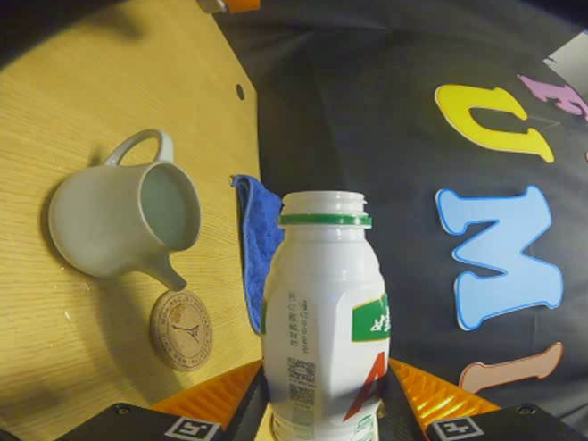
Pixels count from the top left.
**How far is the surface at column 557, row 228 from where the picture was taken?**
Around 46.8 cm.

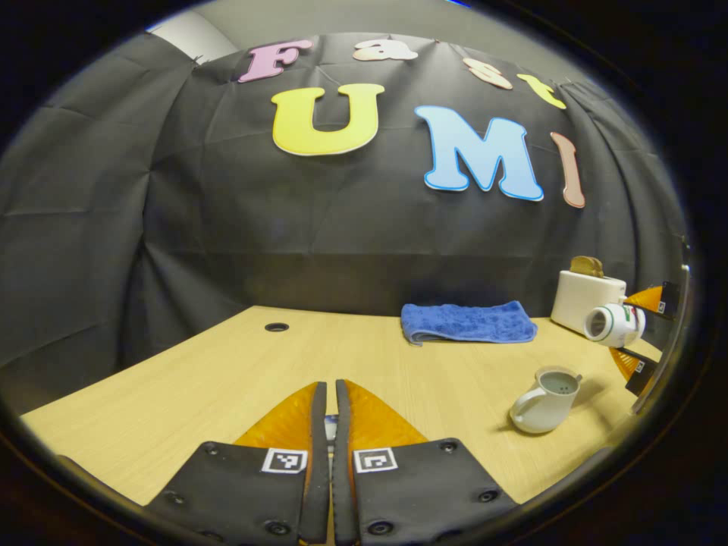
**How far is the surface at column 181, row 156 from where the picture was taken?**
Around 54.5 cm.

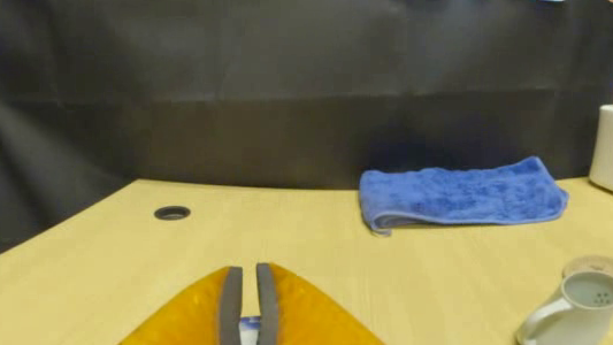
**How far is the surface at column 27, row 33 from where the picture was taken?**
Around 53.2 cm.

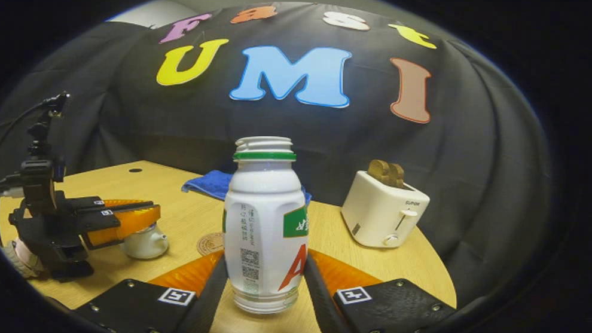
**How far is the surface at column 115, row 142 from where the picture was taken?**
Around 61.9 cm.

